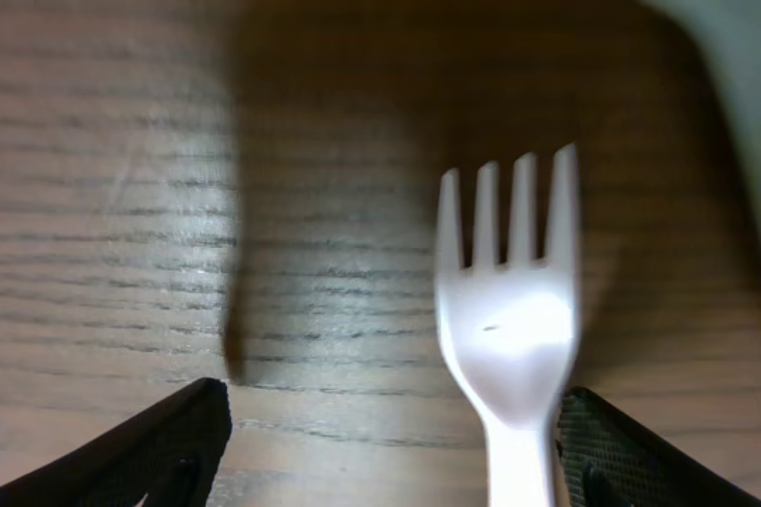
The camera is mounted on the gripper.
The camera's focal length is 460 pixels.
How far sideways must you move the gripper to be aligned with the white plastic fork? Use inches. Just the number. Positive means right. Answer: +0.8
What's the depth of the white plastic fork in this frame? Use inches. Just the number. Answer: 3.3
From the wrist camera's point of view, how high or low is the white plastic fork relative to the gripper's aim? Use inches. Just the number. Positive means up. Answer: +1.1
